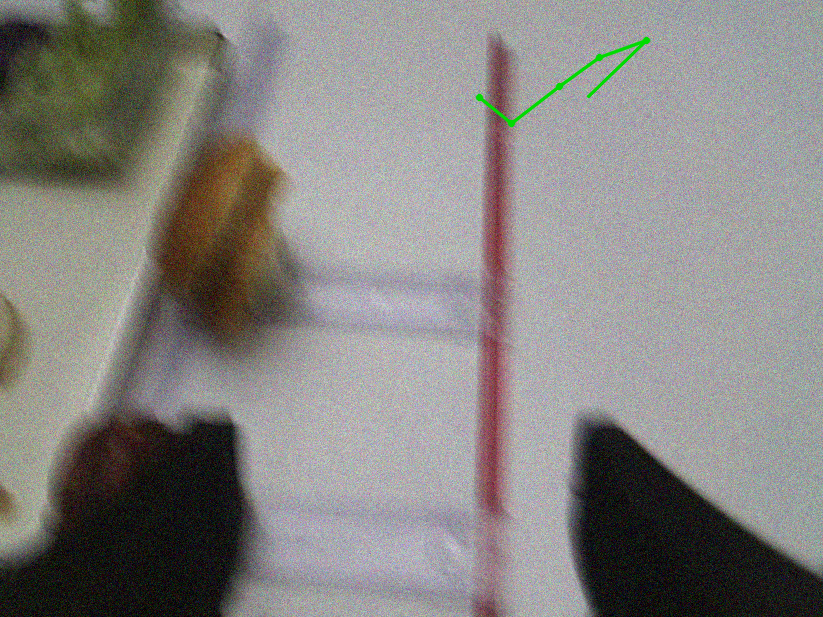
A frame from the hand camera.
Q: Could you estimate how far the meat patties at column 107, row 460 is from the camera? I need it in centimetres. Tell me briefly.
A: The depth is 29.1 centimeters.
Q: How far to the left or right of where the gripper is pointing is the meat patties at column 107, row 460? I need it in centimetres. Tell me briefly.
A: 11.6 centimeters to the left, more or less.
